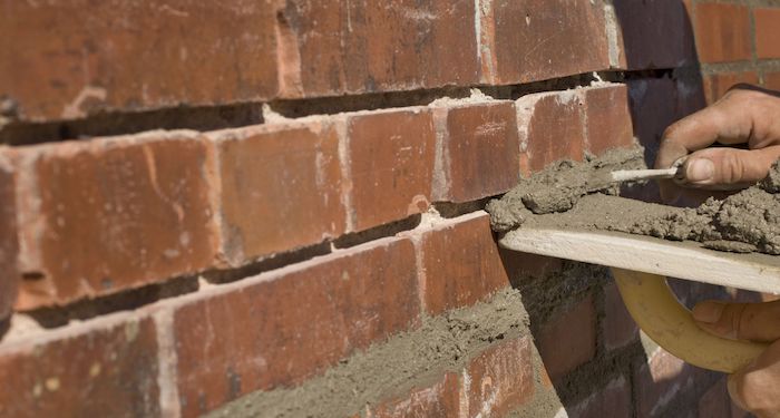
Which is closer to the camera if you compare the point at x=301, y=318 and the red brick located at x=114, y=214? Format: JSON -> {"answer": "red brick located at x=114, y=214"}
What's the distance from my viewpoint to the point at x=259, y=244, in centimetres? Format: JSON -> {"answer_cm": 65.8}
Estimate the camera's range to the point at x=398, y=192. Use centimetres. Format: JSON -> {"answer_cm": 76.3}
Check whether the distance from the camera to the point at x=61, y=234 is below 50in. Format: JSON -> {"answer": true}
